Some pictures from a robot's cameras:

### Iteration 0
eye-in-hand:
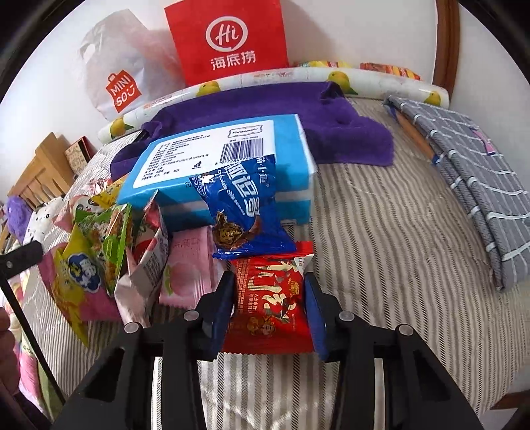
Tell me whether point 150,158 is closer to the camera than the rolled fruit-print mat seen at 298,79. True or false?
true
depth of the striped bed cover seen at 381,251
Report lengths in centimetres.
14.0 cm

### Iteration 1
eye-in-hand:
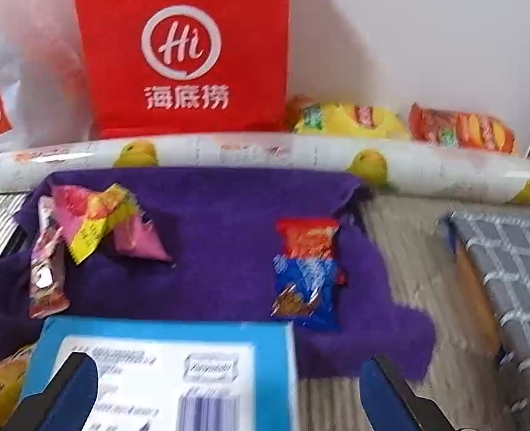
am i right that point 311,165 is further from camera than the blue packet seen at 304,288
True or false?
true
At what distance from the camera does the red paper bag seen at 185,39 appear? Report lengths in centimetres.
36.3 cm
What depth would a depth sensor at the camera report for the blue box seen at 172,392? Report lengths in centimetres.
17.7 cm
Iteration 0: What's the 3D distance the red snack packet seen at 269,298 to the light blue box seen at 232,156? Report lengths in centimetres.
9.5 cm

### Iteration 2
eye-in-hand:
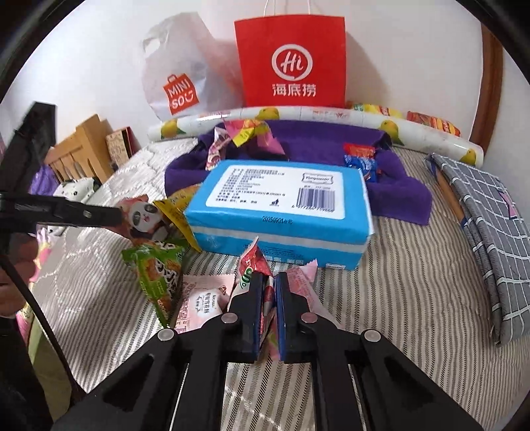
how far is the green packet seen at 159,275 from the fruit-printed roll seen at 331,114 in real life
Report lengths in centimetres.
38.6 cm

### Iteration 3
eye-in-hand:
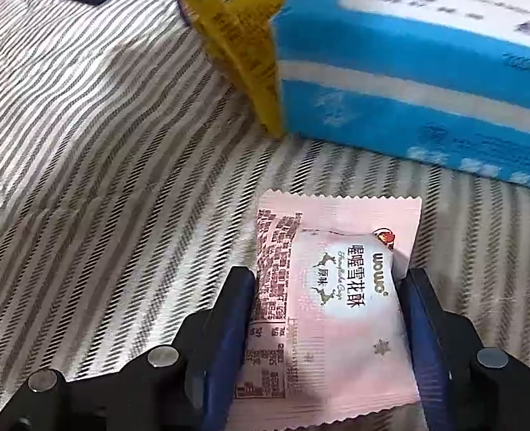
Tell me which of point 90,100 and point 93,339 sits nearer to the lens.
point 93,339
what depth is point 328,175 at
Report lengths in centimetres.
15.0 cm
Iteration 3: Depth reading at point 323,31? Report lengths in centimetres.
11.5 cm
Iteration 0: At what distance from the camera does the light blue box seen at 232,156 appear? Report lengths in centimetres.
13.3 cm

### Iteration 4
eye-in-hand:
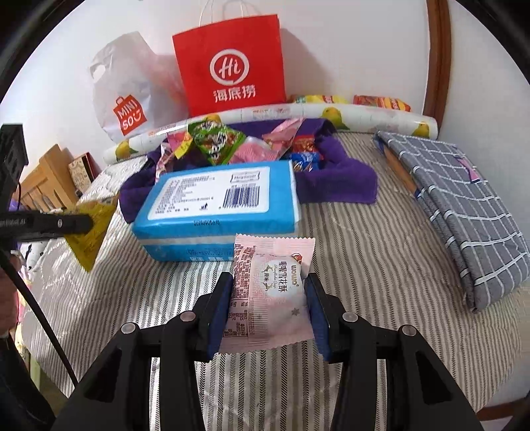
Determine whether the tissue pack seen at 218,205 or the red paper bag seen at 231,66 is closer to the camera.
the tissue pack
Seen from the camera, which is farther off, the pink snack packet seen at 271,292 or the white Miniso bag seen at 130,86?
the white Miniso bag
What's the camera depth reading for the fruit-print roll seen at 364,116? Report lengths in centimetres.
35.3 cm
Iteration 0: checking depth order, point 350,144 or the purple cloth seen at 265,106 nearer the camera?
point 350,144
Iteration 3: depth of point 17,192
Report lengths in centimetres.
16.8 cm
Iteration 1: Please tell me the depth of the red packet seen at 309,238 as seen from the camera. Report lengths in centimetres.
32.9 cm
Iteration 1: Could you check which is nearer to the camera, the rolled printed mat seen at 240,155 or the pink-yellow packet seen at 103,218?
the pink-yellow packet
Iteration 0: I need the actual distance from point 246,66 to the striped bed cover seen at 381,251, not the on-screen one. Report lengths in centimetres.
41.7 cm
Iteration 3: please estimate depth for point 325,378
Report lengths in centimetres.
9.7 cm
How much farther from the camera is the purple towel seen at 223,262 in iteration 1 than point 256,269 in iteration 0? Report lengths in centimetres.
21.8 cm
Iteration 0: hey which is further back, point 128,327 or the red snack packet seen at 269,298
the red snack packet seen at 269,298
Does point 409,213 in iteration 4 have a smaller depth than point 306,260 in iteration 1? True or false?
true
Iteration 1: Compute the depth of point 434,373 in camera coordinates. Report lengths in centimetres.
25.4 cm
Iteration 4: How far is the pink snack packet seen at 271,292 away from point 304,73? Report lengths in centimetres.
55.4 cm
